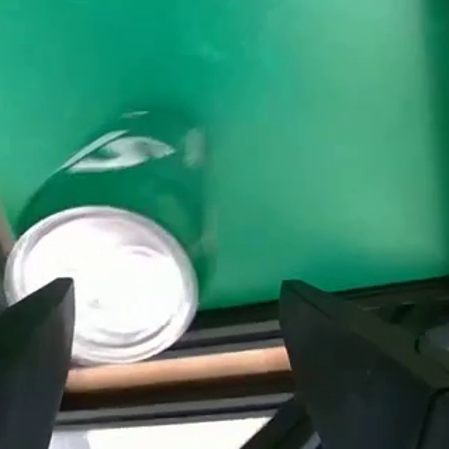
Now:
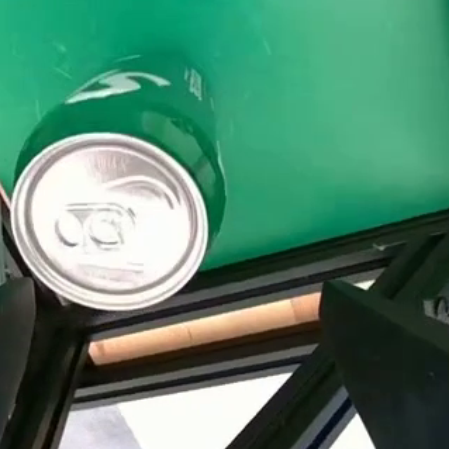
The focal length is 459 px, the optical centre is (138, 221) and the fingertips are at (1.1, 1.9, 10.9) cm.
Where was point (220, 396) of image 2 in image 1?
[194, 433]
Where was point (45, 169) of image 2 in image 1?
[46, 232]
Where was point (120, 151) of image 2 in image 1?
[121, 223]
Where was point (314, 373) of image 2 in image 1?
[288, 421]
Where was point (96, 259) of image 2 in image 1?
[87, 316]
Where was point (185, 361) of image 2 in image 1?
[164, 396]
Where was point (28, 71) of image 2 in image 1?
[41, 108]
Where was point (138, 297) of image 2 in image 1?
[126, 352]
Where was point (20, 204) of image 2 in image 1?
[16, 261]
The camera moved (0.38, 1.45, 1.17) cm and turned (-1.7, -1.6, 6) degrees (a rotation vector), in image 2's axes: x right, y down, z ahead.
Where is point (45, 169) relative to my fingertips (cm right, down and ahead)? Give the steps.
Same point in image 1: (46, 232)
Lens distortion: small
Corrected for the turn = (46, 232) rotated by (1.7, 1.6, -6) degrees = (60, 227)
Parallax in y = 227 − 169 = 58 px
Pixels from centre = 227 − 221 = 6 px
Depth = (focal length × move down − pixels from centre × move ahead) ÷ parallax = (459 × 1.45 − 6 × 1.17) ÷ 58 = (665.55 − 7.02) ÷ 58 = 658.53 ÷ 58 = 11.4 cm
Right of the camera = (x − centre x) × depth ÷ focal length = (45 − 138) × 11.4 ÷ 459 = -2.3 cm
Down from the camera = (y − centre y) × depth ÷ focal length = (169 − 221) × 11.4 ÷ 459 = -1.3 cm
Offset = (right, down, depth) − fingertips = (-2.3, -1.3, 11.4) − (1.1, 1.9, 10.9) = (-3.4, -3.2, 0.5) cm
Would closing now pinch that exact spot? no
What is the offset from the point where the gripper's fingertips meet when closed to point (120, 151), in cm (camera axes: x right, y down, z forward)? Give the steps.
Same point in image 1: (121, 223)
Lens distortion: small
Corrected for the turn = (121, 223) rotated by (1.7, 1.6, -6) degrees = (133, 211)
Parallax in y = 211 − 151 = 60 px
Pixels from centre = 211 − 221 = -10 px
Depth = (focal length × move down − pixels from centre × move ahead) ÷ parallax = (459 × 1.45 − (-10) × 1.17) ÷ 60 = (665.55 − (-11.7)) ÷ 60 = 677.25 ÷ 60 = 11.3 cm
Right of the camera = (x − centre x) × depth ÷ focal length = (120 − 138) × 11.3 ÷ 459 = -0.4 cm
Down from the camera = (y − centre y) × depth ÷ focal length = (151 − 221) × 11.3 ÷ 459 = -1.7 cm
Offset = (right, down, depth) − fingertips = (-0.4, -1.7, 11.3) − (1.1, 1.9, 10.9) = (-1.5, -3.6, 0.4) cm
Would closing now pinch that exact spot? no
